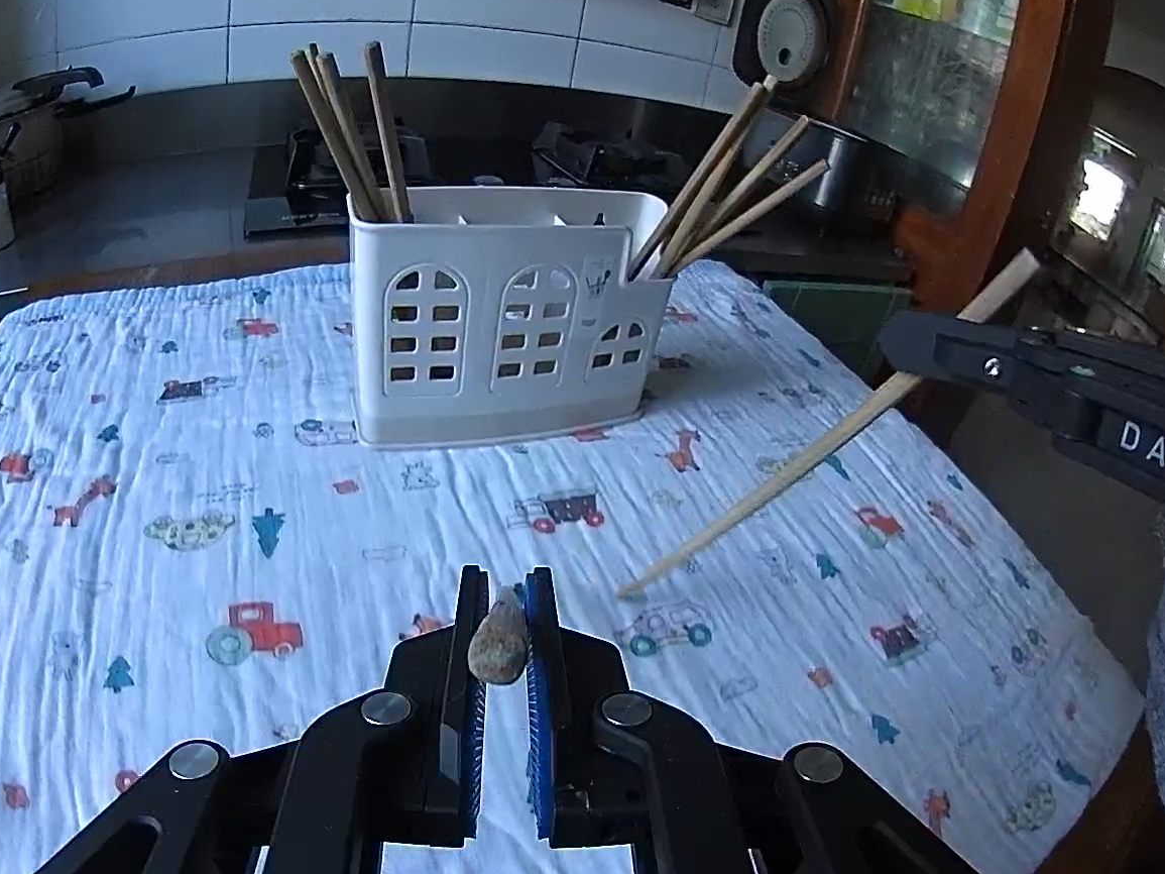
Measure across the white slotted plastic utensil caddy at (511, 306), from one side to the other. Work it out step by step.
True size ≈ 15.7 cm
Edges: (508, 187), (515, 439)
Size in pixels = √((515 − 508)² + (439 − 187)²) = 252 px
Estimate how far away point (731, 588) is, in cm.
31.5
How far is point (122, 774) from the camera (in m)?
0.191
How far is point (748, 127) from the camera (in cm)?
29.2
